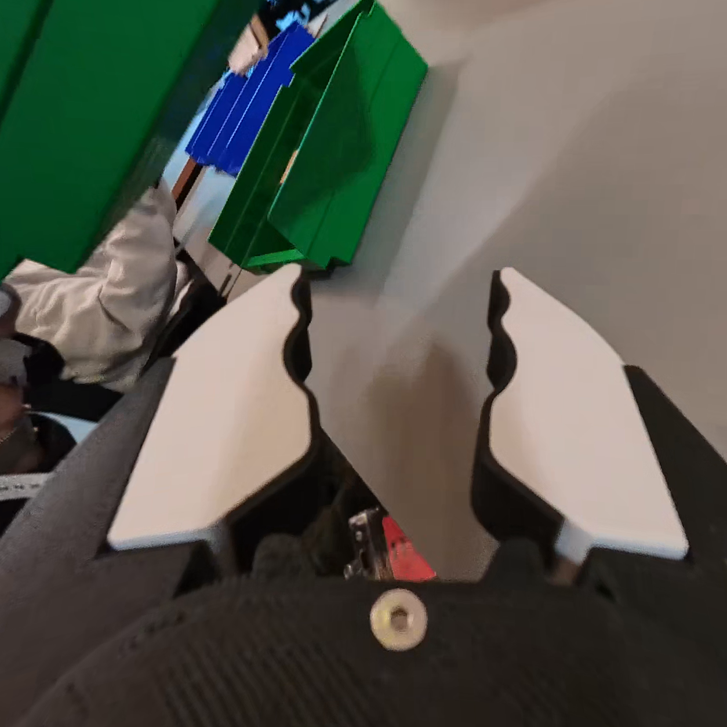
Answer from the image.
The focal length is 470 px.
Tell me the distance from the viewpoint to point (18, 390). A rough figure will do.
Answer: 0.33 m
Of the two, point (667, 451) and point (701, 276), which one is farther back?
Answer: point (701, 276)
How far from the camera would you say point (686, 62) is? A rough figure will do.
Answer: 0.23 m
